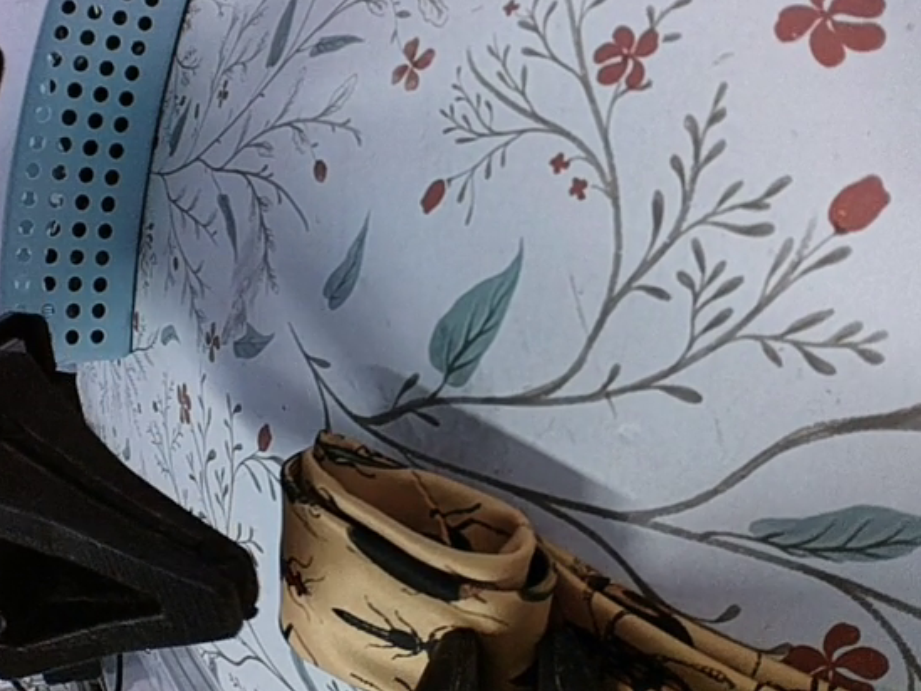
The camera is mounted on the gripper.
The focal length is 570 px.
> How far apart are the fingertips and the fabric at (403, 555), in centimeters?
2.7 cm.
